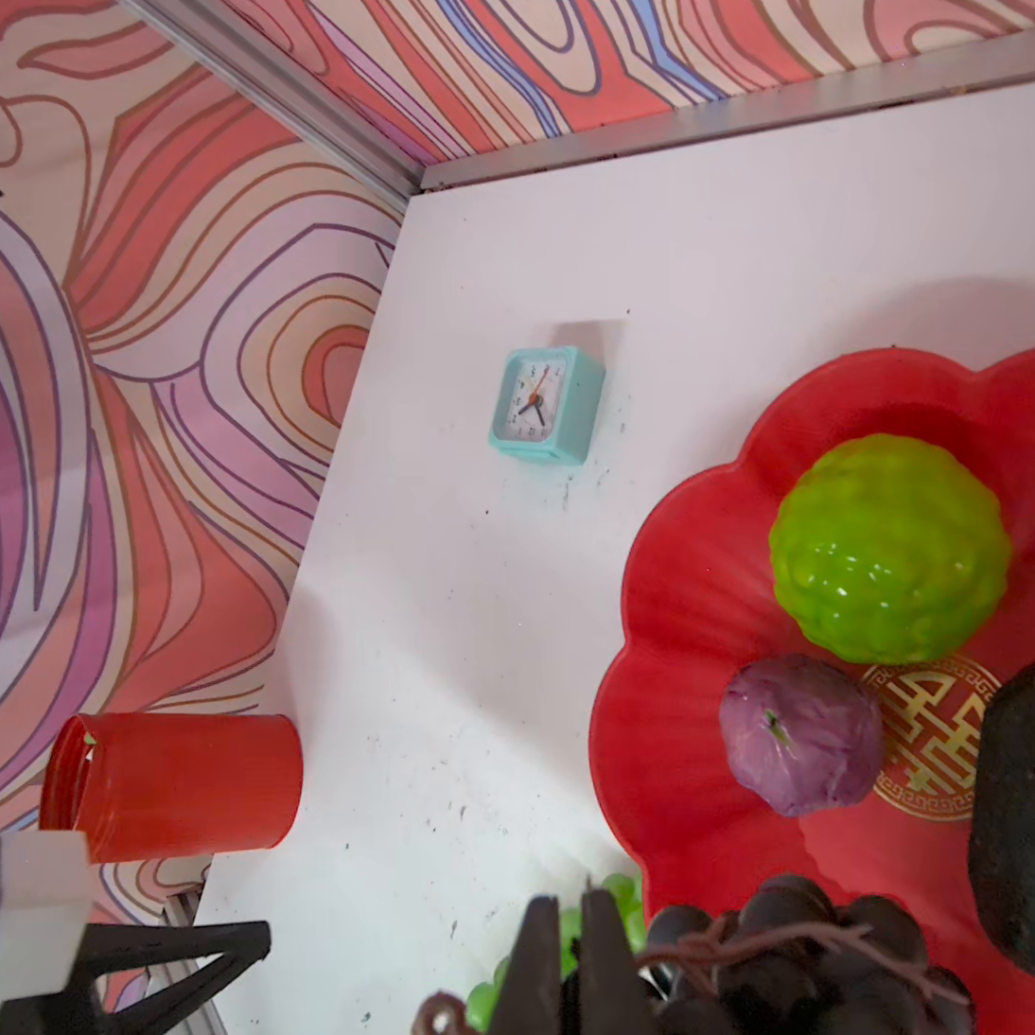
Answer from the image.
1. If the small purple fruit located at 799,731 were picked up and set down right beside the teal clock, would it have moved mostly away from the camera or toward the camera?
away from the camera
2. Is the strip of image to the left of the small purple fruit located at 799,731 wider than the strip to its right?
yes
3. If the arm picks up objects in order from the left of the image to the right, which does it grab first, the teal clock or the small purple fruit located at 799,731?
the teal clock
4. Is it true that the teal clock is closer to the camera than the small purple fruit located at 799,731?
no
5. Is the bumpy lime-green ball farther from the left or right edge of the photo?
left
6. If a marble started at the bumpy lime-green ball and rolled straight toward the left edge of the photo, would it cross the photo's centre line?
yes
